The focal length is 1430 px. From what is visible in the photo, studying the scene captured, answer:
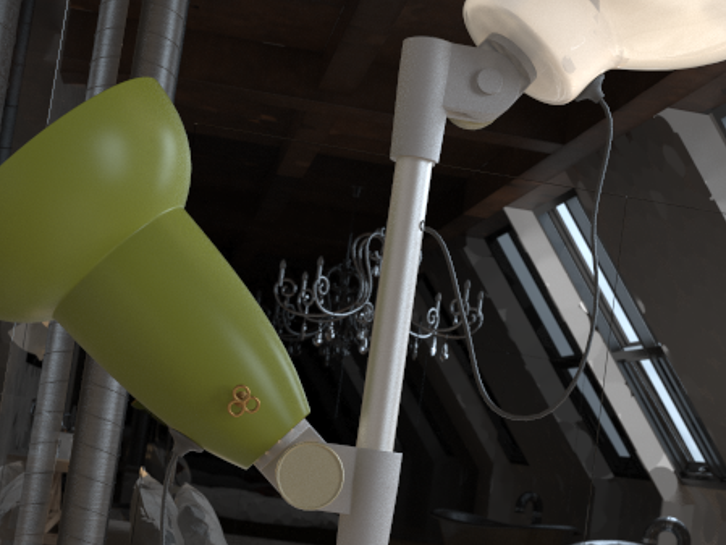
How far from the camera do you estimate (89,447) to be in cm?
410

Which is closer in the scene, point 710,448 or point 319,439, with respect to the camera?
point 319,439

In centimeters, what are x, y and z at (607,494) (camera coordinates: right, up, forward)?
(78, -71, 456)

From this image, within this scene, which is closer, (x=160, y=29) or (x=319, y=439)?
(x=319, y=439)

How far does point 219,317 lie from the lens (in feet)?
2.72

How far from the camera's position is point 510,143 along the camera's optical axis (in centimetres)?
463

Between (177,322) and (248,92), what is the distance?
12.3ft

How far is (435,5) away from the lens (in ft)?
15.2

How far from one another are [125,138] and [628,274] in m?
3.96

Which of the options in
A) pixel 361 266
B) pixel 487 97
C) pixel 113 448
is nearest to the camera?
pixel 487 97

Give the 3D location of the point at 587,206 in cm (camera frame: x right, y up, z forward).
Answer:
(73, 21, 464)

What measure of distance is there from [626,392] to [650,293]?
33cm

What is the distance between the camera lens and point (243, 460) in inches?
33.3

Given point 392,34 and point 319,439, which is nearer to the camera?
point 319,439

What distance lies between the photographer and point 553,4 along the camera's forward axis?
0.86m

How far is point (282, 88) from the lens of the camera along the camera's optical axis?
4.54m

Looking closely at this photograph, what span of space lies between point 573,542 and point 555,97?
378 cm

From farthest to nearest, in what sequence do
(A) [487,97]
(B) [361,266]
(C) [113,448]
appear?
(B) [361,266] → (C) [113,448] → (A) [487,97]

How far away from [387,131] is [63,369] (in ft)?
5.42

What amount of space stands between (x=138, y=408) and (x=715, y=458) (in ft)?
6.09

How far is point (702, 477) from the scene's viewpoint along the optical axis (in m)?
4.60

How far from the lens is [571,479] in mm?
4545

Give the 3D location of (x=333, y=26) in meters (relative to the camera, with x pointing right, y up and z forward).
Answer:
(-0.09, 0.78, 4.58)
